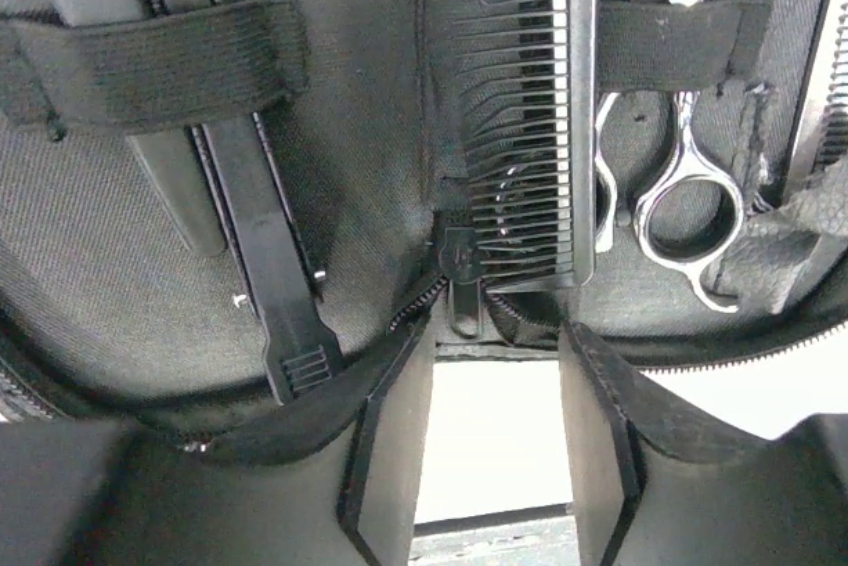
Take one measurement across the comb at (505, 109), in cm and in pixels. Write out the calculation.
Real span ≈ 2.5 cm
Opposite edges: (459, 109), (592, 109)
Span in pixels = 592 - 459 = 133 px
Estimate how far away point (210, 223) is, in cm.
10.1
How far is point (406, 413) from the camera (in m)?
0.11
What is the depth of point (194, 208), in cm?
9.8
